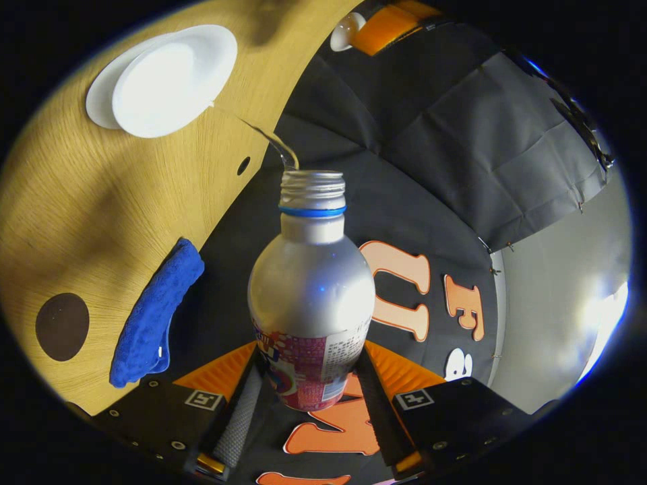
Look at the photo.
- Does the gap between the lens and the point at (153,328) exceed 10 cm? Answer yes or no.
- yes
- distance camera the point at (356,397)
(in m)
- It's roughly 0.401 m from the lens.
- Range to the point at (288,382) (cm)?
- The camera is 10.5 cm from the point at (288,382).
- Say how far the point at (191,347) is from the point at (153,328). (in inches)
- About 5.7 in apart.
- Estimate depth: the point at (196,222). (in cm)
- About 42.0 cm.
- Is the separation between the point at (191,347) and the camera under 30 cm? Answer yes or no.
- no
